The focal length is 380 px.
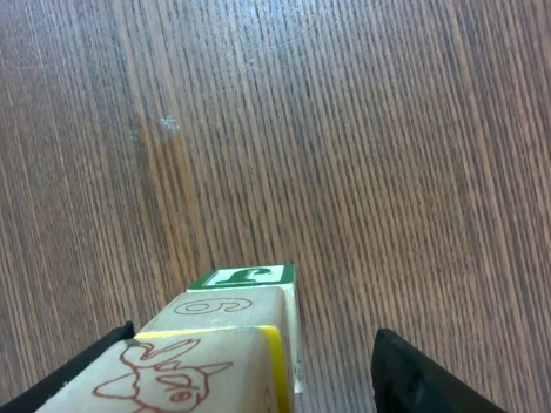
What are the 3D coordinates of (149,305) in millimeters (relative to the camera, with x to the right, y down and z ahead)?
(-45, 36, 134)

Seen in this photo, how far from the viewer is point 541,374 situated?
131 millimetres

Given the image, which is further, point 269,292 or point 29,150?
point 29,150

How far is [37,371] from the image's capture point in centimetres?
13.6

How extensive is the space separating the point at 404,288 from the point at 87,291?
11.2cm

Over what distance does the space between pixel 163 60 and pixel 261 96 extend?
3.6cm

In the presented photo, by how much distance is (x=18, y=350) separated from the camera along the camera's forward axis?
0.136 meters

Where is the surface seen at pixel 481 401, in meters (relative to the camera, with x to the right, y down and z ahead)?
(0.033, 0.031, 0.062)

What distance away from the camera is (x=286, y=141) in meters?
0.130

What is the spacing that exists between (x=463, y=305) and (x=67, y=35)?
0.166 meters

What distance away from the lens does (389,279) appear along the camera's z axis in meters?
0.130

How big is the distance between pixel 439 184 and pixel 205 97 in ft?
0.276

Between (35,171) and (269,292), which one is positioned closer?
(269,292)

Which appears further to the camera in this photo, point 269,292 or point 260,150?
point 260,150

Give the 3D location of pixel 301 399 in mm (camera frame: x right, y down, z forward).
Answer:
(9, 67, 132)

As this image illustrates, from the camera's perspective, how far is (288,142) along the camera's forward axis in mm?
130

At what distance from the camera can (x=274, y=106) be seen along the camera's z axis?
13.0cm

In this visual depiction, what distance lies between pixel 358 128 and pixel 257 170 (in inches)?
1.44

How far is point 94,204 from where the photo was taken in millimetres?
133

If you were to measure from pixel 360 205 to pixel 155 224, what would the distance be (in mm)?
71

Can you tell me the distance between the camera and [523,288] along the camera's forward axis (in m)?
0.130
